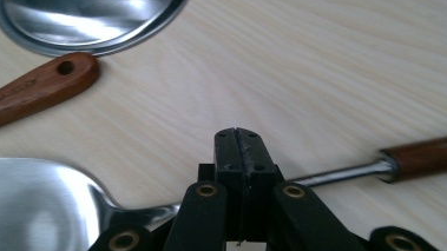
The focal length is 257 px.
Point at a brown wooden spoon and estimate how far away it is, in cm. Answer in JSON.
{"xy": [25, 94], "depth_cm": 14.0}
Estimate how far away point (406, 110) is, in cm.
14.6
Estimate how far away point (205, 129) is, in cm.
14.5
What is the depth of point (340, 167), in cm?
13.4
